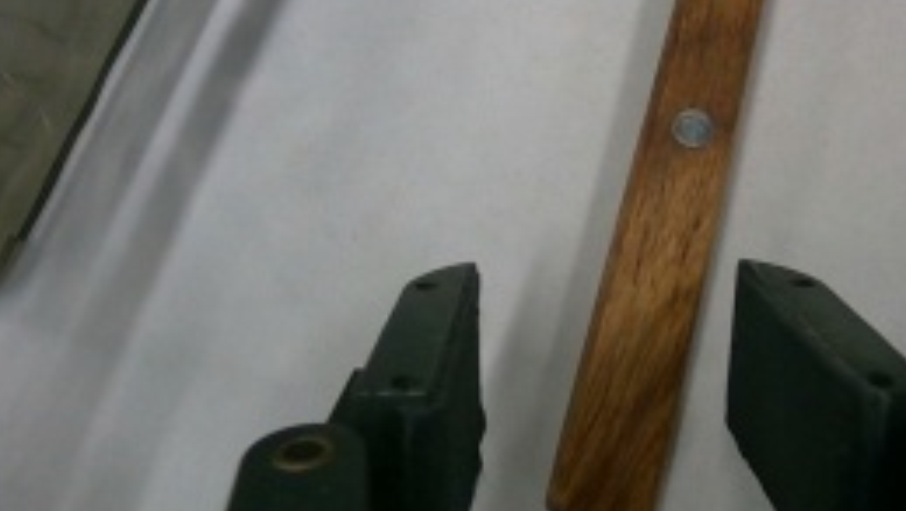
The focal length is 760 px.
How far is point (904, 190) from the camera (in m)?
0.12
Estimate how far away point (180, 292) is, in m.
0.13
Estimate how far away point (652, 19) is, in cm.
13.1
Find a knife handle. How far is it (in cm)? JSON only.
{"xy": [613, 449], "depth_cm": 11.1}
